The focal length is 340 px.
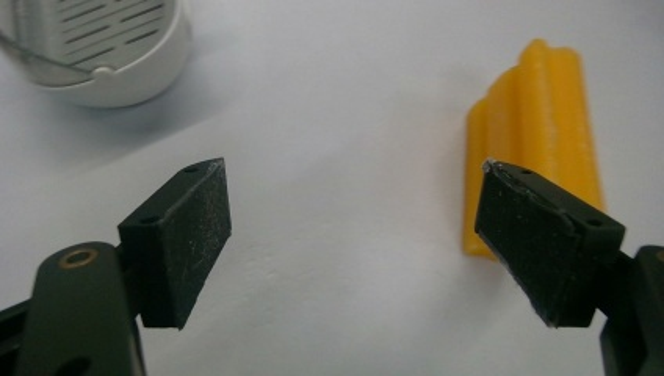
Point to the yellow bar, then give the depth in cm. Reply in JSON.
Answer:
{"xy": [531, 124], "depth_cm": 16.5}

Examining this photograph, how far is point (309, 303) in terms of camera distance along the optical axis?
174mm

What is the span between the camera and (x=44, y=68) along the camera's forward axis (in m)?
0.165

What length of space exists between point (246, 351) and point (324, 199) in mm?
88

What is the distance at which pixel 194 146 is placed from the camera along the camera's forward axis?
0.199m

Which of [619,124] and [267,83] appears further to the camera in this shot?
[619,124]

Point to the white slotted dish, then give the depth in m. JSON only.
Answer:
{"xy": [101, 47], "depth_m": 0.180}

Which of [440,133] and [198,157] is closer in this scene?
[198,157]

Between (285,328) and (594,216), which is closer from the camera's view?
(594,216)

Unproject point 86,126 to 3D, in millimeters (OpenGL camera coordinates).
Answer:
(-141, 36, -194)

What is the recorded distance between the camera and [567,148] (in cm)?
15.5

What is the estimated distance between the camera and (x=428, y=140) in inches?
9.01

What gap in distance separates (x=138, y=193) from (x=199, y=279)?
12.1cm

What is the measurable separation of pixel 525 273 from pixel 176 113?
0.199 meters

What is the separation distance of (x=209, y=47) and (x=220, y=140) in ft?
0.242

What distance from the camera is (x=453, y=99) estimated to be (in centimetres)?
24.7

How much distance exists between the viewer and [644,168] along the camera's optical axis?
251mm

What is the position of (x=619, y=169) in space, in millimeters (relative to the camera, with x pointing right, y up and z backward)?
(210, 13, -247)

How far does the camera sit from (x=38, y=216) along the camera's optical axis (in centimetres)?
17.0
